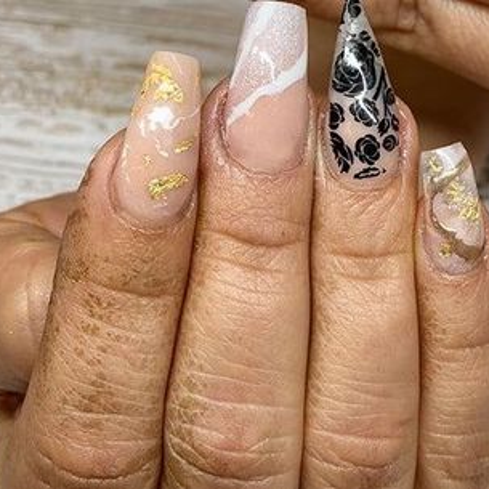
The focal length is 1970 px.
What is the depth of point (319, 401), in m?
0.31
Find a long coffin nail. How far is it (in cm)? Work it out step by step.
Location: (161, 143)
Edge pixels: (146, 225), (177, 53)
Span in pixels = sqrt((177 - 146)^2 + (225 - 53)^2) = 175 px
Physical span ≈ 2.5 cm
Distance from the camera = focal length * physical span / span in pixels = 1970 * 2.5 / 175 = 28.1 cm
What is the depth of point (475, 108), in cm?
38.5
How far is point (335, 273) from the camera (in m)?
0.30
